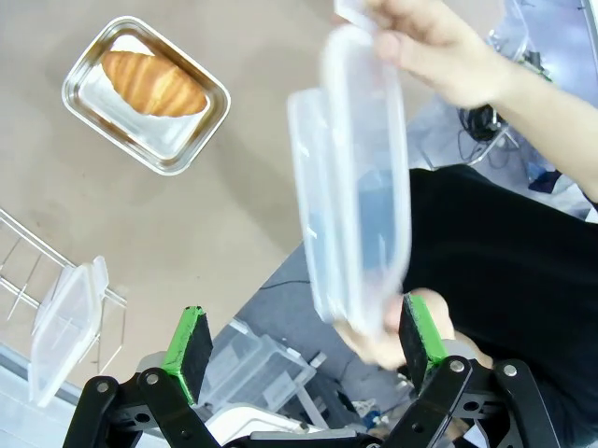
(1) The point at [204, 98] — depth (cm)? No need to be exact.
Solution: 39 centimeters
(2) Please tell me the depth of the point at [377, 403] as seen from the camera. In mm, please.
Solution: 2531 millimeters
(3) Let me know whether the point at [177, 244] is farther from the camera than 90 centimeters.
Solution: no
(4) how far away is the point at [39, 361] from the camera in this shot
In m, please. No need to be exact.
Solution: 0.33 meters
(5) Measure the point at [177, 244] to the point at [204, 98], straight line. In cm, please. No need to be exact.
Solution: 20 centimeters
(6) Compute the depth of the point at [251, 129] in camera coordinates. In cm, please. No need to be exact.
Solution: 45 centimeters
